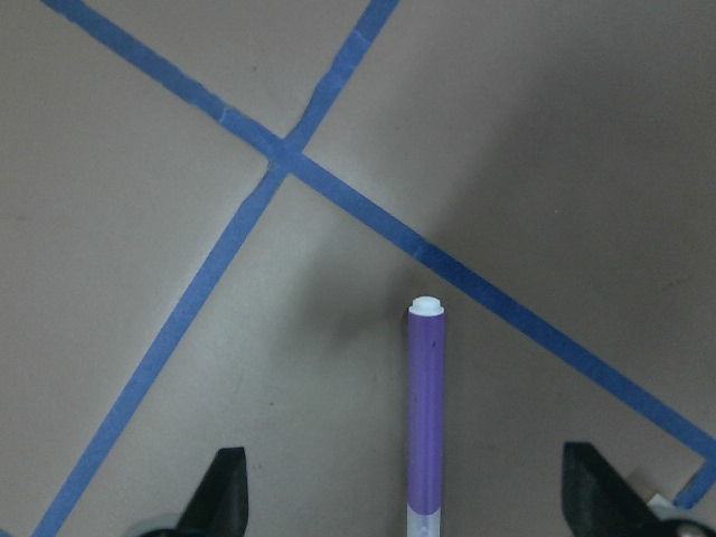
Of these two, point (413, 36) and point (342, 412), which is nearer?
point (413, 36)

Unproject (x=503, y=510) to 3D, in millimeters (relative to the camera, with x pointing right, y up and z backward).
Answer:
(68, -115, -248)

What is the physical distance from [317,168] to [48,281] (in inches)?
5.30

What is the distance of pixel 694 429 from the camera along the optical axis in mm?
238

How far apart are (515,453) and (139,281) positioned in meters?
0.19

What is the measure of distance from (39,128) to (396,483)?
22.9 centimetres

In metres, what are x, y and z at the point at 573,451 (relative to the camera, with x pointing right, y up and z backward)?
(0.057, -0.049, -0.139)

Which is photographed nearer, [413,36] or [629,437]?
[413,36]

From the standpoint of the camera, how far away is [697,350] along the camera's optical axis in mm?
233

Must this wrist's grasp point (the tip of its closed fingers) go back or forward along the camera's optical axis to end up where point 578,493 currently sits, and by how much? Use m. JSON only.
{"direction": "back", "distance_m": 0.025}

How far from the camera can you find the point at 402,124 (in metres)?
0.22

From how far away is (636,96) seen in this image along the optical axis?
0.22 m

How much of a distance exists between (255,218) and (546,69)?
13.9cm

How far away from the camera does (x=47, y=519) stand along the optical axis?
0.26 m

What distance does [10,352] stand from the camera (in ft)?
0.80

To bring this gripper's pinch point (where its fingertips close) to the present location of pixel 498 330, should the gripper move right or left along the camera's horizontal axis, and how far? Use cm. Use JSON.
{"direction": "right", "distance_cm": 5.0}

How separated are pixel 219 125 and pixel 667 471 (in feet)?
0.85

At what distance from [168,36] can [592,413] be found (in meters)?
0.25

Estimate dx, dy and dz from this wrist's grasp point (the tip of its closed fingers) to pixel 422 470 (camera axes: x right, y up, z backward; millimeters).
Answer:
(15, -33, -75)

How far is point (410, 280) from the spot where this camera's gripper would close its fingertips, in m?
0.09

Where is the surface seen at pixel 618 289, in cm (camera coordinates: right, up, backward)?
(11.4, -0.8, -23.0)

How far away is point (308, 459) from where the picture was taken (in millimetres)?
248

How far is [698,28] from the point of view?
212 millimetres

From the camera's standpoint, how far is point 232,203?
230 millimetres

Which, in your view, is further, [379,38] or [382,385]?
[382,385]
